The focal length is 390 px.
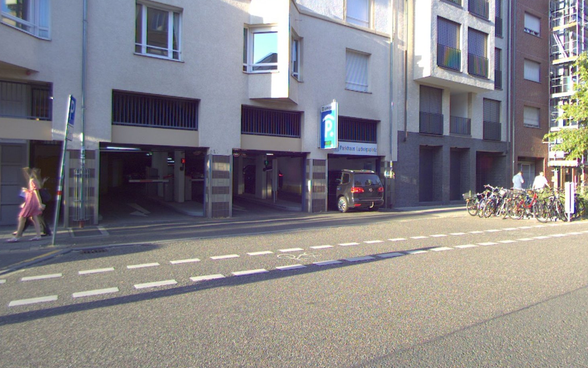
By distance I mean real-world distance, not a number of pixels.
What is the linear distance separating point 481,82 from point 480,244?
13903mm

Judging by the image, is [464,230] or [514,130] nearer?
[464,230]

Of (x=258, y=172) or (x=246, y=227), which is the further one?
(x=258, y=172)

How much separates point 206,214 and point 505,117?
18276mm

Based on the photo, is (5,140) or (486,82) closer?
(5,140)

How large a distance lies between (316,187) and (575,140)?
37.1ft

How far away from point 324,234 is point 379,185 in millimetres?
6414

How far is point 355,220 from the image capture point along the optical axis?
41.6 ft

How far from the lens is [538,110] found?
24090mm

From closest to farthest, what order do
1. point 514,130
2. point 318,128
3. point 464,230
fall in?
point 464,230 < point 318,128 < point 514,130

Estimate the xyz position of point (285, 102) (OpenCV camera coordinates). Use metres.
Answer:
(-0.31, -2.92, 14.64)

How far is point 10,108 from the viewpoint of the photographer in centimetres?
1162

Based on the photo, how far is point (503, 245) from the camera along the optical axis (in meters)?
7.97

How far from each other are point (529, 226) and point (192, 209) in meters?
10.7

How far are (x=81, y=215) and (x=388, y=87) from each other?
497 inches

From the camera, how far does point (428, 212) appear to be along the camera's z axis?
15.0 metres

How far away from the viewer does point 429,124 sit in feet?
62.2

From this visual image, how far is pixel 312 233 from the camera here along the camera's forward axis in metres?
10.2

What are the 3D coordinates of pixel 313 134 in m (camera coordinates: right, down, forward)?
(0.76, -1.87, 15.30)

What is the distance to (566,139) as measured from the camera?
16217 mm

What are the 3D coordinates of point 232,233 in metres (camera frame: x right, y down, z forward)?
(-1.52, 1.19, 10.09)

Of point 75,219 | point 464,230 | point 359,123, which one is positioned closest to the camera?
point 464,230

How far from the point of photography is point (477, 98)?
20.8 metres
